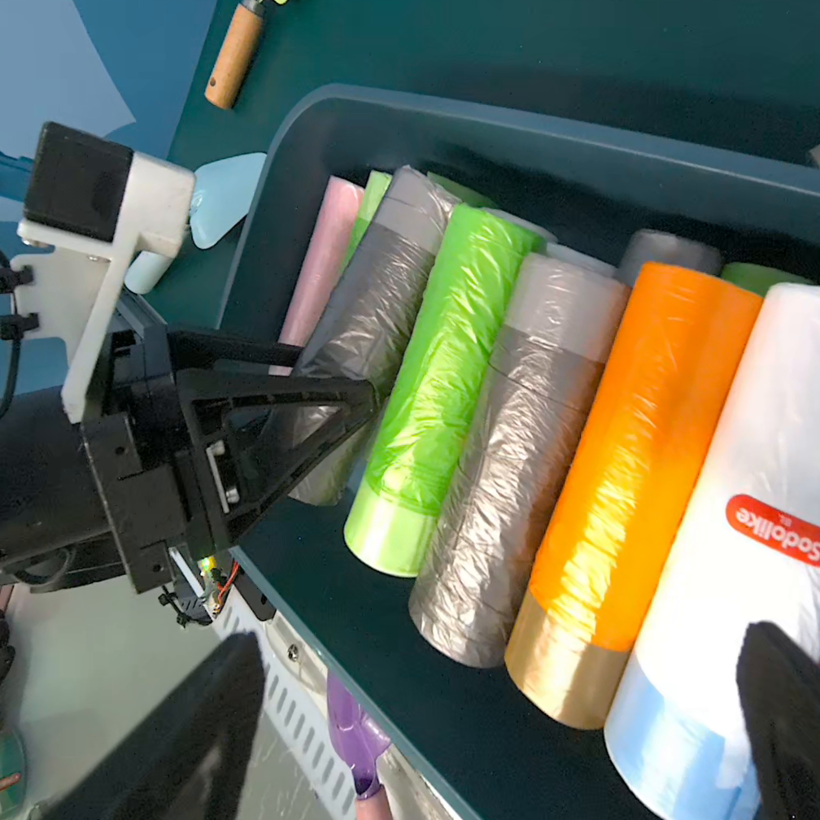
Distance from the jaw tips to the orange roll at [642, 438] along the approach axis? about 9.0cm
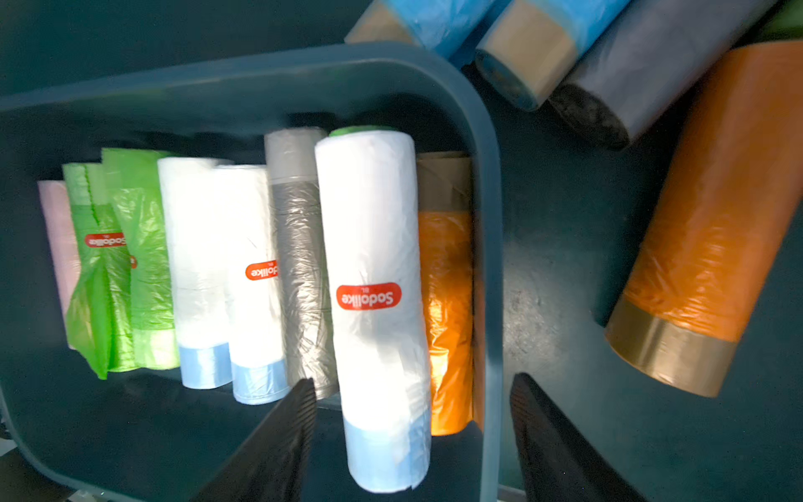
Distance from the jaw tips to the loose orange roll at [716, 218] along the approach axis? about 5.8cm
